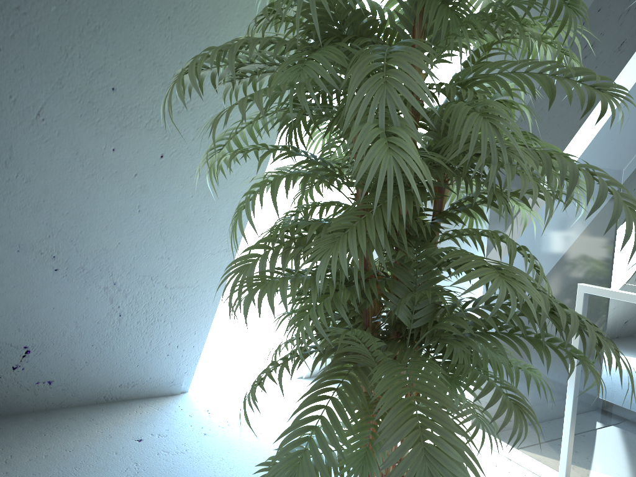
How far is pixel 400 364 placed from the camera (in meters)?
1.15

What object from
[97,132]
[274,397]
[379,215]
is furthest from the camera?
[274,397]

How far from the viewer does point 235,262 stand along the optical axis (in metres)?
1.14

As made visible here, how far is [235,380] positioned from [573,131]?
2218 mm

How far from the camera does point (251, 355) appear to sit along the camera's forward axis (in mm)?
3569

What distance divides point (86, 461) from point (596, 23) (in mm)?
2662

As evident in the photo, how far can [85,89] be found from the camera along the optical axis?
1.67 meters

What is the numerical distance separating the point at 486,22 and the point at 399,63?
35 centimetres

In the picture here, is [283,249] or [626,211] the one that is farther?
[283,249]

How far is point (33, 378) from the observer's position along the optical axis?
8.19 ft

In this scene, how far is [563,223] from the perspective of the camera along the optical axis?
225cm

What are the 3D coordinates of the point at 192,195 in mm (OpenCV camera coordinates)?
(-480, -165, 2102)

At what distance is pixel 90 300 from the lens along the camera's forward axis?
7.51ft

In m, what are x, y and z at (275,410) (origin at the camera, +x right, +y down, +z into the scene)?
(-0.22, 0.89, 2.85)

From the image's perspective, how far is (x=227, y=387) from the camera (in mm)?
3145

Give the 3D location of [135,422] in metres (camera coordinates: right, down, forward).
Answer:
(-0.87, 0.87, 2.61)

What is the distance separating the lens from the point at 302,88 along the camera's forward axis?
39.7 inches

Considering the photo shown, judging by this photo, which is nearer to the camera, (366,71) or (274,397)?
(366,71)

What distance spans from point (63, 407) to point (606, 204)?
2.62 metres

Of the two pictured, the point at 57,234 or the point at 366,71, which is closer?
the point at 366,71

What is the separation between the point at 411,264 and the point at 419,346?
0.59 feet

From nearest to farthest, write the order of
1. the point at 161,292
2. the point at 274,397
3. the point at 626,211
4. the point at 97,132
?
the point at 626,211 → the point at 97,132 → the point at 161,292 → the point at 274,397

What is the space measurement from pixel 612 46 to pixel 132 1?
1.71m
